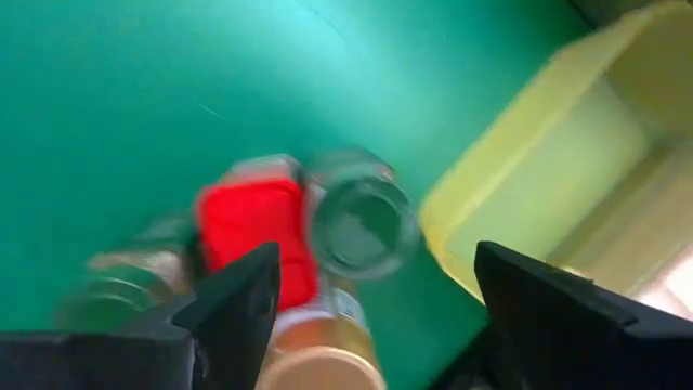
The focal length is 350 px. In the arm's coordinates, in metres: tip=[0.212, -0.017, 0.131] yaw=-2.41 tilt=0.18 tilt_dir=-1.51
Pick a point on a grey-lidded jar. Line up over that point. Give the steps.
Grey-lidded jar: at (363, 221)
Going straight down, the gripper lands at: (364, 221)
Gap right in the image ≈ 0.000 m
Gap up in the image ≈ 0.000 m
Image right, in the arm's axes = (cos(yaw), sin(yaw)) = (cos(-2.41), sin(-2.41)) = (-0.744, -0.668)
Image up, in the arm's axes = (-sin(yaw), cos(yaw)) = (0.668, -0.744)
Move = gap right * image right + gap up * image up = 0.000 * (-0.744, -0.668) + 0.000 * (0.668, -0.744) = (0.000, 0.000) m
Goal = tip + move = (0.212, -0.017) + (0.000, 0.000) = (0.212, -0.017) m
Length of the move = sqrt(0.000^2 + 0.000^2) = 0.000 m
Lined up to begin with (within 0.02 m)? 0.000 < 0.02, so yes
